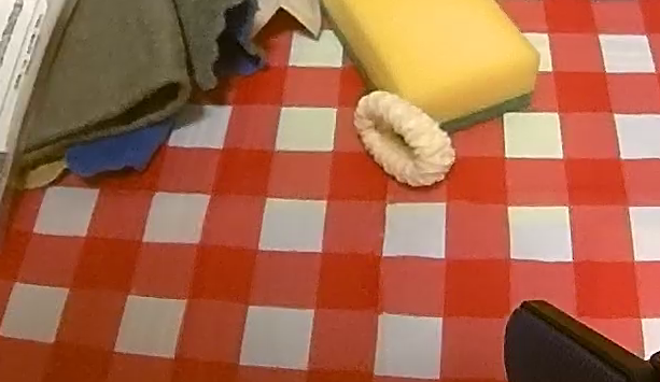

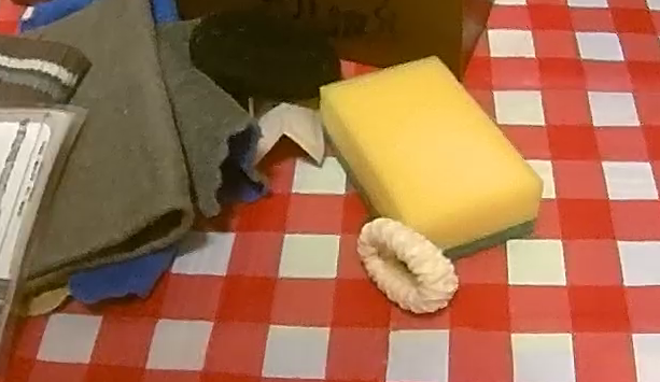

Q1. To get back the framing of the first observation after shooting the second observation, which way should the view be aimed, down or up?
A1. down

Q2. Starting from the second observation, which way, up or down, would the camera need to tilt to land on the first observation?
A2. down

